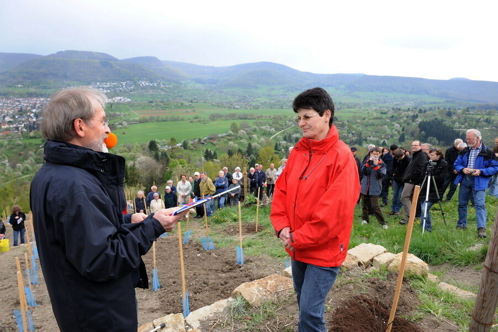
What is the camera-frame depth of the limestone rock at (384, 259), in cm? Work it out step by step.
Opposite edges: (372, 265), (396, 255)
Physical span across the view ≈ 37.2 cm
Span in the image = √((396 - 372)² + (265 - 255)²) = 26 px
Focal length ≈ 290 px
Distance = focal length × physical span / span in the image = 290 × 37.2 / 26 = 414.9 cm
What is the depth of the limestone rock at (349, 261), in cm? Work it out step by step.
Opposite edges: (342, 263), (358, 263)
Physical span across the view ≈ 22.9 cm
Span in the image = 358 - 342 = 16 px
Distance = focal length × physical span / span in the image = 290 × 22.9 / 16 = 415.1 cm
